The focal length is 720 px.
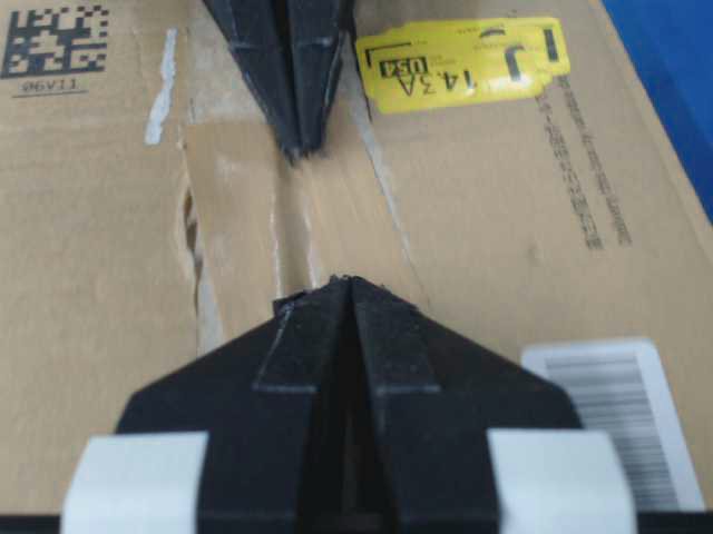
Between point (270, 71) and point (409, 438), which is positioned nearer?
point (409, 438)

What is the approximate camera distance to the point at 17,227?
186 mm

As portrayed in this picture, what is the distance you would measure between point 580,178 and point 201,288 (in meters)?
0.102

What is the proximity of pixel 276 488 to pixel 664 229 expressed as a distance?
0.141 metres

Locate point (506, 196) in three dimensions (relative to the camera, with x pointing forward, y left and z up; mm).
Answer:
(187, -40, 21)

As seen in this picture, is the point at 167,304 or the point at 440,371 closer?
the point at 440,371

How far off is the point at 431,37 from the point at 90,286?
12.0 centimetres

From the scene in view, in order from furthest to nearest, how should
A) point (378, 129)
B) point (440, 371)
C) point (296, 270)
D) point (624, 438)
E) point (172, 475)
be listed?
point (378, 129), point (296, 270), point (624, 438), point (440, 371), point (172, 475)

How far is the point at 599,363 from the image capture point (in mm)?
163

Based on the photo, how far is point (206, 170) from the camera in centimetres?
19.1

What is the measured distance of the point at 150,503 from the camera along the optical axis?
0.078 m

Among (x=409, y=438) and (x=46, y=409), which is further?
(x=46, y=409)

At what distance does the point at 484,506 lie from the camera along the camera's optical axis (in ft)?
0.257

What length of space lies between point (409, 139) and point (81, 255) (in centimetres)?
9.0

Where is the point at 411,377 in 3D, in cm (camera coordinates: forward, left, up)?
(10.4, -0.9, -1.4)

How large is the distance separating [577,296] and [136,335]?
0.342 ft

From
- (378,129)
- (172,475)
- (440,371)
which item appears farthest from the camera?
(378,129)

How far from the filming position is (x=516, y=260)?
0.177 meters

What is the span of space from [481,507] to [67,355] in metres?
0.120

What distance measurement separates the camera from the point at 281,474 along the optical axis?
0.080 meters

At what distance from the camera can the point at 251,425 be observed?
89mm

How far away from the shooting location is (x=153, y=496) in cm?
7.8

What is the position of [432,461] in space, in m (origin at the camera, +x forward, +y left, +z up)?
(0.084, -0.009, -0.021)
